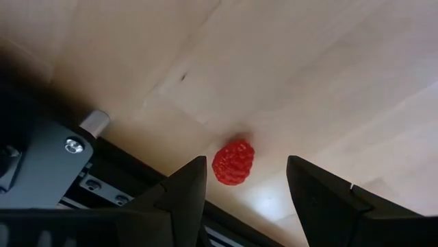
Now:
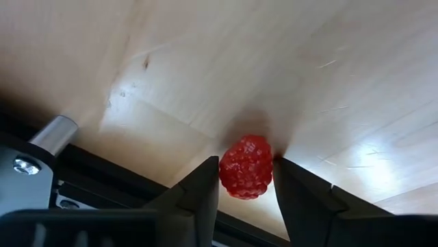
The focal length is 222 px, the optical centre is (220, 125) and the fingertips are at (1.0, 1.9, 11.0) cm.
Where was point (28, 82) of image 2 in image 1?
[82, 81]
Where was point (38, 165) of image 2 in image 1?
[84, 145]
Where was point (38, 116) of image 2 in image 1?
[78, 108]
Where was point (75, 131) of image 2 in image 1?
[108, 123]
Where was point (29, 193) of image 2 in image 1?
[64, 172]
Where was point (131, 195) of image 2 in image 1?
[141, 181]
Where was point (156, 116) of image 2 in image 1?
[179, 116]
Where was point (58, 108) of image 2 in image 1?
[98, 103]
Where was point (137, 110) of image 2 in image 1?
[166, 110]
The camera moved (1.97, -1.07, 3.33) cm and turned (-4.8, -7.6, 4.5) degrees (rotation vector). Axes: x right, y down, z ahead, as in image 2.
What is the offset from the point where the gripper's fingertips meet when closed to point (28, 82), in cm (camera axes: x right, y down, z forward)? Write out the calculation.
In image 1: (82, 81)
Lens distortion: small
Without the rotation = (82, 81) rotated by (4.8, 7.6, -4.5) degrees = (114, 74)
Shift in x = 114 − 28 = 86 px
Pixels from centre = 114 − 220 = -106 px
Depth = (focal length × move right − pixels from centre × move ahead) / shift = (222 × 1.97 − (-106) × 3.33) / 86 = (437.34 − (-352.98)) / 86 = 790.32 / 86 = 9.2 cm
Right of the camera ≈ -8.1 cm
Down from the camera ≈ -1.8 cm
From the fingertips = (right, down, depth) − fingertips = (-8.1, -1.8, 9.2) − (1.0, 1.9, 11.0) = (-9.1, -3.7, -1.8) cm
Is that point where the fingertips would close? no
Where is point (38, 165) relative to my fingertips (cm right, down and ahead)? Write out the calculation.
In image 1: (84, 145)
Lens distortion: small
Without the rotation = (84, 145) rotated by (4.8, 7.6, -4.5) degrees = (123, 134)
Shift in x = 123 − 38 = 85 px
Pixels from centre = 123 − 220 = -97 px
Depth = (focal length × move right − pixels from centre × move ahead) / shift = (222 × 1.97 − (-97) × 3.33) / 85 = (437.34 − (-323.01)) / 85 = 760.35 / 85 = 8.9 cm
Right of the camera = (x − centre x) × depth / focal length = (38 − 220) × 8.9 / 222 = -7.3 cm
Down from the camera = (y − centre y) × depth / focal length = (165 − 125) × 8.9 / 222 = 1.6 cm
From the fingertips = (right, down, depth) − fingertips = (-7.3, 1.6, 8.9) − (1.0, 1.9, 11.0) = (-8.3, -0.3, -2.1) cm
Is that point where the fingertips would close? no
